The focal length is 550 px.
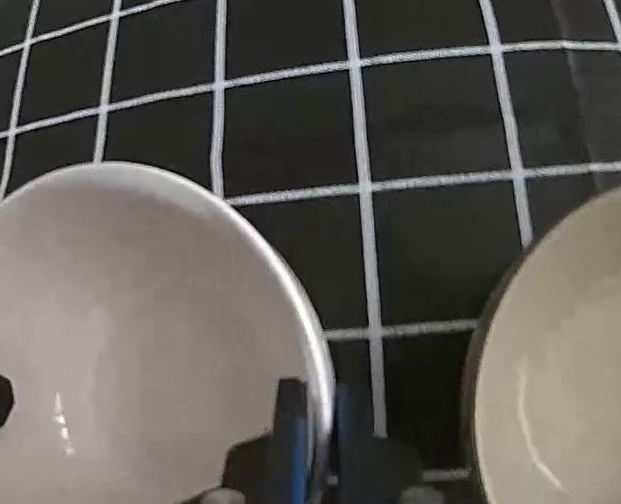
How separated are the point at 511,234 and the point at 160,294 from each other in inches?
3.98

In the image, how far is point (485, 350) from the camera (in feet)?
0.337

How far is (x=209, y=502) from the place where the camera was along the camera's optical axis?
2.92 inches

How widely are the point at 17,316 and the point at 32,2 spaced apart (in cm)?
16.6

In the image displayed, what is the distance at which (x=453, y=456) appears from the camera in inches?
5.82

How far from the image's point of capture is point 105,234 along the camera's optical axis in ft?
0.421

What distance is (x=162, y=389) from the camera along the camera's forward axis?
14.1 centimetres

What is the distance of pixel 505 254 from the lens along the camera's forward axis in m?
0.155

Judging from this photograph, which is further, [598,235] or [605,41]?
[605,41]

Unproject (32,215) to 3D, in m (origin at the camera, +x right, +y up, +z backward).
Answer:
(-0.065, 0.009, -0.117)

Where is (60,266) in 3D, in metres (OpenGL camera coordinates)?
(-0.065, -0.004, -0.133)

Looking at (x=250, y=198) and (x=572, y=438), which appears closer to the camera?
(x=572, y=438)

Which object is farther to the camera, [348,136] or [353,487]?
[348,136]

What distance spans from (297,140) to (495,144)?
6.3cm

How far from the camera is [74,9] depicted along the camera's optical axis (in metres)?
0.208

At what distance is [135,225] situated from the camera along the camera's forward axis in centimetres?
12.6

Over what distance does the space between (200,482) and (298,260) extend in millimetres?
71
